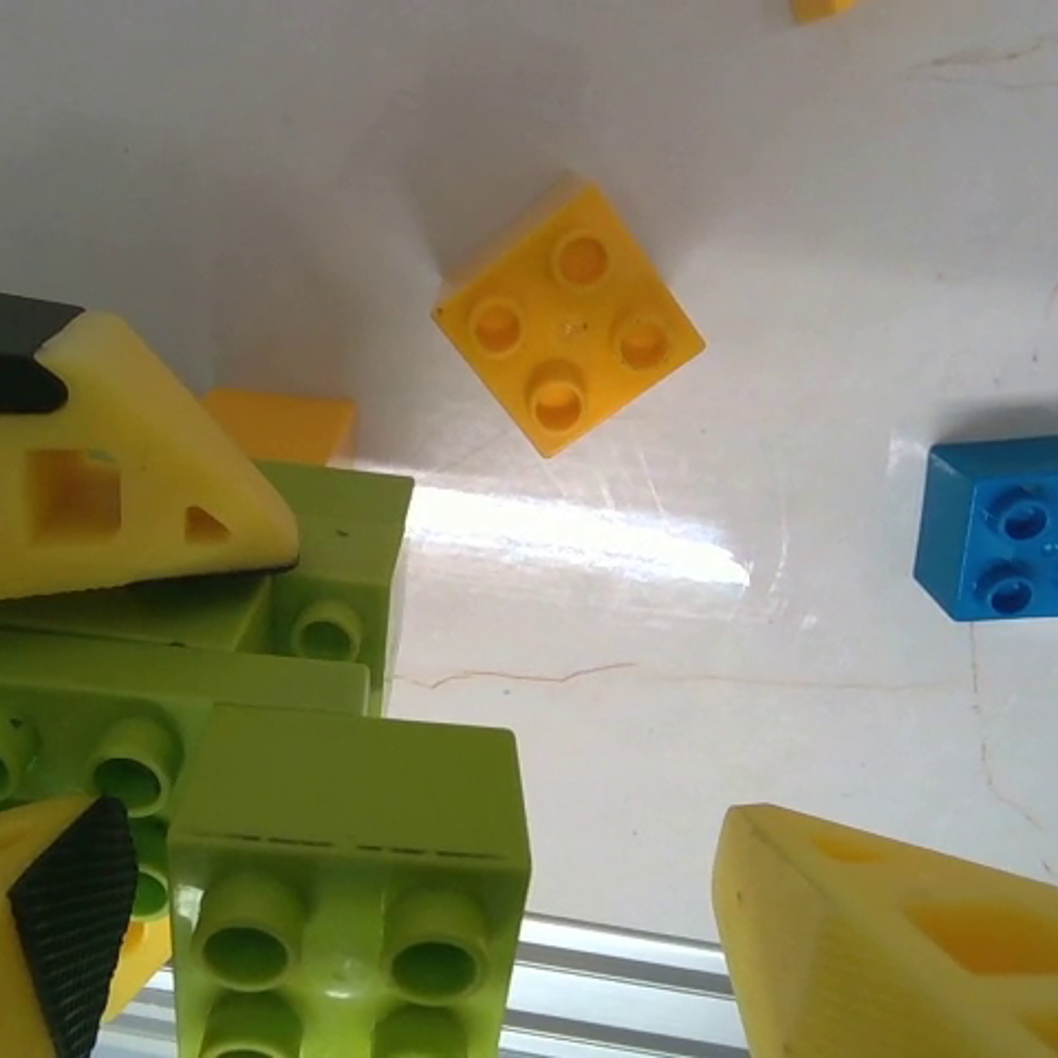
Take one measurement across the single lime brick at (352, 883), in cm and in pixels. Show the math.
Real size ≈ 3.1 cm
Edge pixels: (179, 883), (527, 883)
Apparent size = 527 - 179 = 348 px
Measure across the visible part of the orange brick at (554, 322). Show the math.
Real size ≈ 3.1 cm
Edge pixels: (481, 375), (646, 258)
Apparent size = √((646 - 481)² + (375 - 258)²) = 202 px
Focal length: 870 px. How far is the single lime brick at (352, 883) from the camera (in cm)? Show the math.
Distance from the camera = focal length · real size / apparent size = 870 · 3.1 / 348 = 7.8 cm
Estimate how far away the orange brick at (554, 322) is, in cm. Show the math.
Distance from the camera = focal length · real size / apparent size = 870 · 3.1 / 202 = 13.4 cm
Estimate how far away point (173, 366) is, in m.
0.18
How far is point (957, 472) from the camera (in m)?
0.17
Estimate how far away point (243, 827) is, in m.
0.08
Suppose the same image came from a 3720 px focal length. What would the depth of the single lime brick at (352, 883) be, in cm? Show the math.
Distance from the camera = focal length · real size / apparent size = 3720 · 3.1 / 348 = 33.1 cm
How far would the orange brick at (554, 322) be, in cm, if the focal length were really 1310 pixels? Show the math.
Distance from the camera = focal length · real size / apparent size = 1310 · 3.1 / 202 = 20.1 cm
